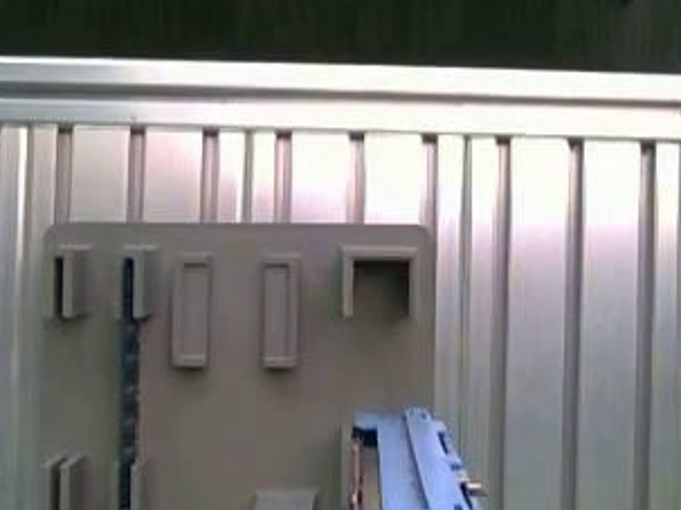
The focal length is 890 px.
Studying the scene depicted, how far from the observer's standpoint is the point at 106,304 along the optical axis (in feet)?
1.535

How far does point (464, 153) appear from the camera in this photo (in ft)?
1.579

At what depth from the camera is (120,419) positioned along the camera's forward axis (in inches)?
18.45

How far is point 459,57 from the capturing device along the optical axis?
1.264 meters

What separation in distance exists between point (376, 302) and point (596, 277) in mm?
121

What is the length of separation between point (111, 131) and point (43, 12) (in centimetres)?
90.1

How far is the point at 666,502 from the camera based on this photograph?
47.7 cm

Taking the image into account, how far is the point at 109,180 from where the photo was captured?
1.579 feet

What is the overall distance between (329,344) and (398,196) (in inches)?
3.46

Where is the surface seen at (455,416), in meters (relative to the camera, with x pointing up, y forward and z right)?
(-0.087, 0.478, 0.062)

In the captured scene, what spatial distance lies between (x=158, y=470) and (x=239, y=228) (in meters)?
0.134

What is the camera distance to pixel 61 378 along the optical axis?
1.547ft

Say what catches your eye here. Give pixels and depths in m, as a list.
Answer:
- grey fixture plate (243, 427): 0.469 m

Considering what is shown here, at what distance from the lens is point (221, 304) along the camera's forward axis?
466 millimetres

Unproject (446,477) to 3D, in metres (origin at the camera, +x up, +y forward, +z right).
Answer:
(-0.046, 0.183, 0.022)
